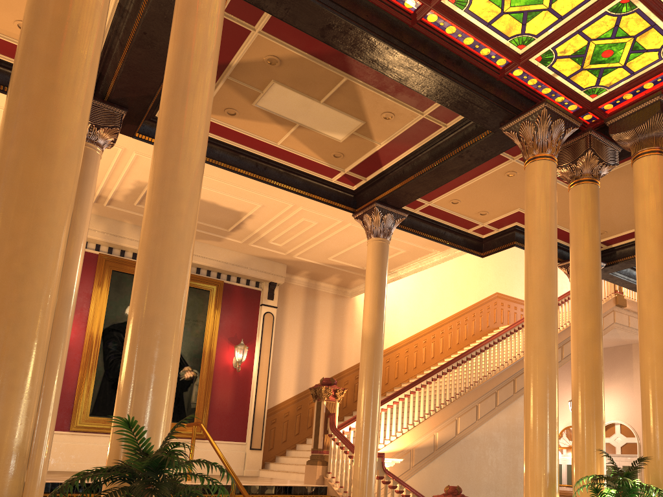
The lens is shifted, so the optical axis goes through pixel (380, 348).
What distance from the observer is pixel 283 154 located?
8.08 meters

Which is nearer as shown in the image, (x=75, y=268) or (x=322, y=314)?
(x=75, y=268)

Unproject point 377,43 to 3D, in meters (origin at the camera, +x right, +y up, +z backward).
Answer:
(-0.03, 2.96, -5.45)

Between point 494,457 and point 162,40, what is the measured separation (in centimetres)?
934

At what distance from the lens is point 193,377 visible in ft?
38.6

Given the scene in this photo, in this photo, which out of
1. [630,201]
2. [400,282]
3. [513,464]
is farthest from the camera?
[400,282]

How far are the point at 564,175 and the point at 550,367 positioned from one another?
2694 millimetres

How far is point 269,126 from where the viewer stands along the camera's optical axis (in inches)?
292

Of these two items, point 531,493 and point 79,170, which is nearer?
point 79,170

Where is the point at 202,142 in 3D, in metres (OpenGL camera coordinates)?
(-1.23, 1.45, -3.95)

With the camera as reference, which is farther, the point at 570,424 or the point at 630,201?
the point at 570,424

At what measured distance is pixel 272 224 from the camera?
1079 centimetres

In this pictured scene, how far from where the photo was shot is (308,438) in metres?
13.3

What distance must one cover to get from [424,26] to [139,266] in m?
3.81

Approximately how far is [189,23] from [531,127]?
3.89 m

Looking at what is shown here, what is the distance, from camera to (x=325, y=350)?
1405cm

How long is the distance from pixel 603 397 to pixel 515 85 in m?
3.65

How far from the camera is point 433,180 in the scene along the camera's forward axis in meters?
8.03

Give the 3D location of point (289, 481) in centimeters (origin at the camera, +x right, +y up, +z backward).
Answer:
(-150, -235, -993)

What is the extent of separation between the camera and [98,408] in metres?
10.6

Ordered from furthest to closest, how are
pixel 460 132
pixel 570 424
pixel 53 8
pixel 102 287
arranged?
pixel 570 424, pixel 102 287, pixel 460 132, pixel 53 8

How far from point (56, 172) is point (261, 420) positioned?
10.2 meters

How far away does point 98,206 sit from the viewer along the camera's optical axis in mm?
10329
